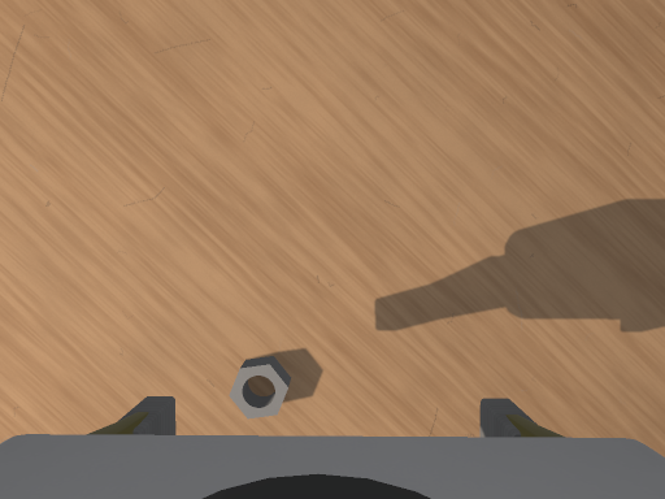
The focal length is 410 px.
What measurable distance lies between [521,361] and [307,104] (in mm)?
173

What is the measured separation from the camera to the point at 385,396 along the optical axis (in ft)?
0.70

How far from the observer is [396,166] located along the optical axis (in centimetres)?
20.8

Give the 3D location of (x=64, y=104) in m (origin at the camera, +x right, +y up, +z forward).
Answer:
(-0.136, 0.073, 0.207)

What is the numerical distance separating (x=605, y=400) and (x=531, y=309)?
63 millimetres

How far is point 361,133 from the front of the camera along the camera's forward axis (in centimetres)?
20.8

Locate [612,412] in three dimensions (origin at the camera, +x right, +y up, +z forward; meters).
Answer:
(0.147, -0.086, 0.215)

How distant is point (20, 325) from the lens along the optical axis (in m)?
0.21

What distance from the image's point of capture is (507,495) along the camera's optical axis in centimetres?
6.9

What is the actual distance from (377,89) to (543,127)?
0.284ft

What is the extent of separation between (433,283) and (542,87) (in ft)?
0.37

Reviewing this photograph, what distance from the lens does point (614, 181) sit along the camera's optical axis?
20.8 centimetres

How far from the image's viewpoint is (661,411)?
8.46 inches

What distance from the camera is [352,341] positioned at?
0.21m
